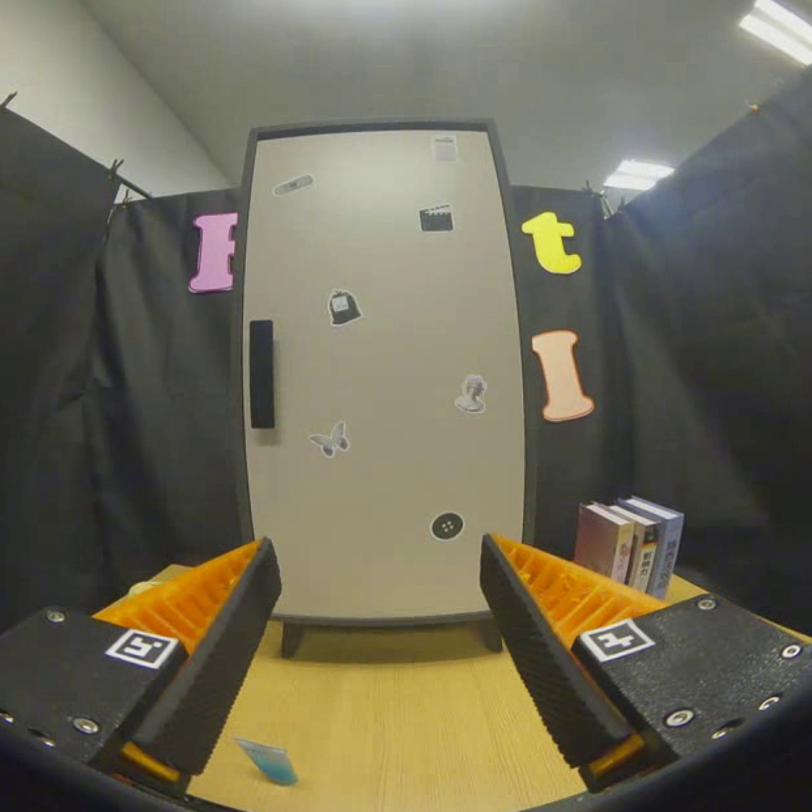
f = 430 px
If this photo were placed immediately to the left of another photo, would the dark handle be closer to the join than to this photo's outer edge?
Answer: no
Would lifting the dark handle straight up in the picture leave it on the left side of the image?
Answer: yes
